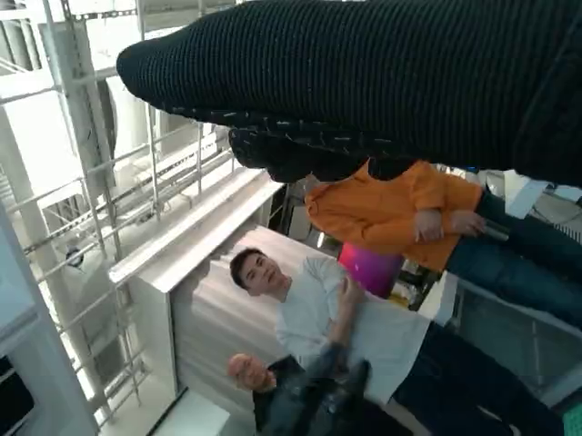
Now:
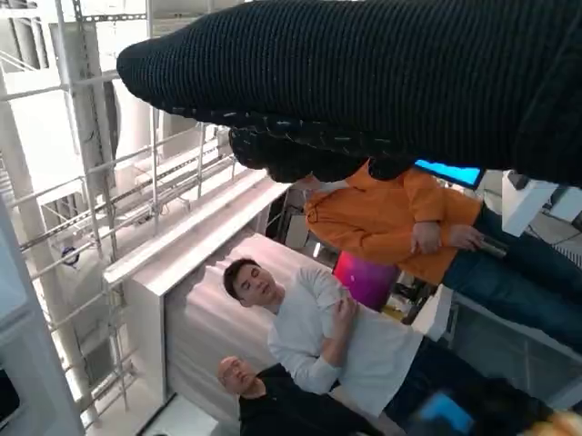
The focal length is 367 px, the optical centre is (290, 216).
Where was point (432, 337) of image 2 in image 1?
[439, 322]
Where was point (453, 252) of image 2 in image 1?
[455, 239]
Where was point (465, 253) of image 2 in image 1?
[467, 239]
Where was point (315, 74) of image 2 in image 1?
moved
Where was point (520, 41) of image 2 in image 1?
on the gripper
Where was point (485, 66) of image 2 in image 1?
on the gripper
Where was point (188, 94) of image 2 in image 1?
on the gripper
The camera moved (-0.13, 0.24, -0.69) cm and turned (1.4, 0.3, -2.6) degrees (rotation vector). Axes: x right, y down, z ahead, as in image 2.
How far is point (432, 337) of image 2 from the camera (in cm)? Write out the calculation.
Same point in image 1: (439, 322)
Lens distortion: small
Without the rotation = (439, 322) rotated by (-1.4, -0.3, 2.6) degrees = (433, 338)
Shift in x = 433 − 432 = 1 px, too small to triangulate
Depth ≈ 124.7 cm
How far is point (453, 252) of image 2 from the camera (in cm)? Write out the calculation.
Same point in image 1: (455, 239)
Lens distortion: small
Without the rotation = (455, 239) rotated by (-1.4, -0.3, 2.6) degrees = (452, 255)
Shift in y = 255 − 252 = 3 px, too small to triangulate
Depth ≈ 115.1 cm
